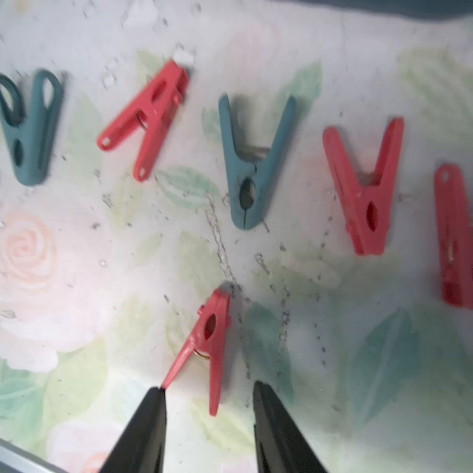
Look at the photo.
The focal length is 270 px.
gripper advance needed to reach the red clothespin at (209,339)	34 millimetres
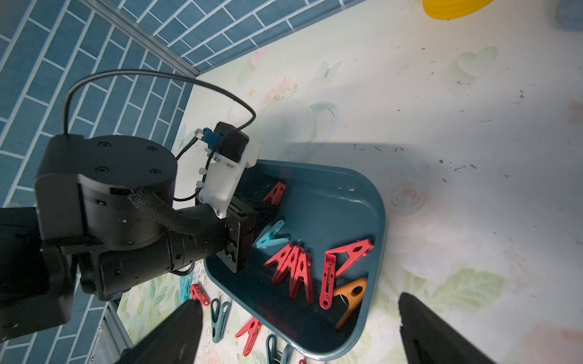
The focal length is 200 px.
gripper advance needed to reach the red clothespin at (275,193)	219 millimetres
